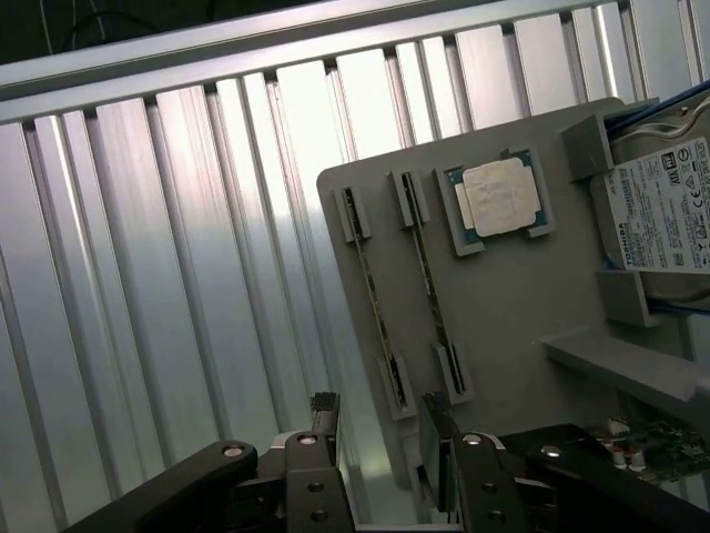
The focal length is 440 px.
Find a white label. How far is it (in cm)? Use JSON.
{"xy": [659, 191], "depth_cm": 21.7}
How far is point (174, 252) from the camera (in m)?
0.28
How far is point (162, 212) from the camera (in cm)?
28.4
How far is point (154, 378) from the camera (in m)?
0.29
